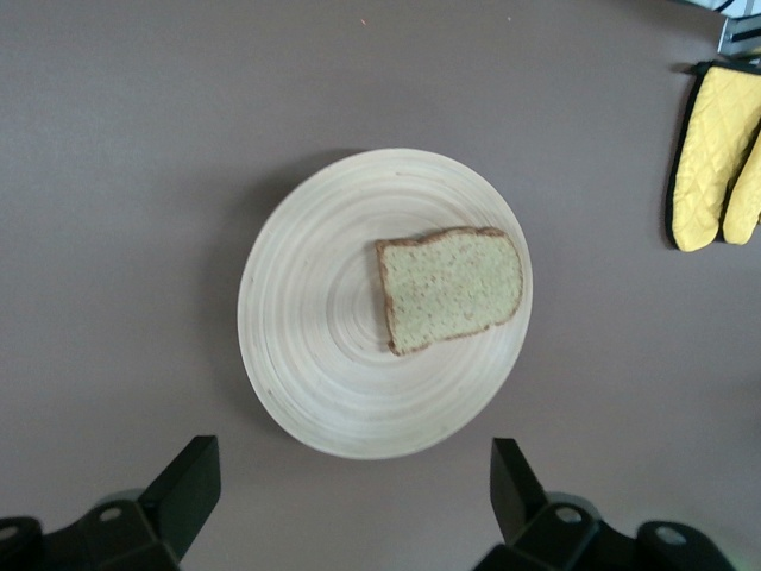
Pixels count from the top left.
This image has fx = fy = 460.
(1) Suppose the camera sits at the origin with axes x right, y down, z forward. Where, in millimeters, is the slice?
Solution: [69, -8, 459]
